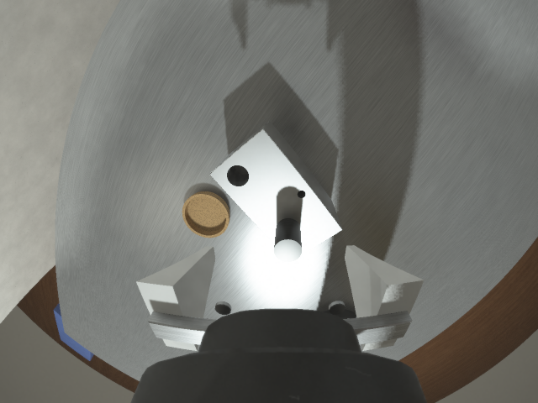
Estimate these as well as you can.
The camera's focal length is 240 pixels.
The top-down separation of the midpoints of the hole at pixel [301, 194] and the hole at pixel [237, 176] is 5.2 cm.
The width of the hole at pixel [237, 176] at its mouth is 1.8 cm.
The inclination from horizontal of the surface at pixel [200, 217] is 0°.
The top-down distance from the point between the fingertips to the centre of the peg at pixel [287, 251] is 3.0 cm.
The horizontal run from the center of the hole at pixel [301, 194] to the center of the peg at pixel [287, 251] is 3.4 cm.
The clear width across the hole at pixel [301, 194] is 0.7 cm.
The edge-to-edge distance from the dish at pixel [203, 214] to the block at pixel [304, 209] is 3.9 cm.
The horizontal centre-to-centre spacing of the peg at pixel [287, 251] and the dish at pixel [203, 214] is 9.7 cm.
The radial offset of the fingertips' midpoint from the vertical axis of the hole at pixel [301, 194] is 1.5 cm.
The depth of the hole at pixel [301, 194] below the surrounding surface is 1.3 cm.
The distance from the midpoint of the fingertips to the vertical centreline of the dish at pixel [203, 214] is 10.3 cm.
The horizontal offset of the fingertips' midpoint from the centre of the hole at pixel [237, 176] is 4.0 cm.
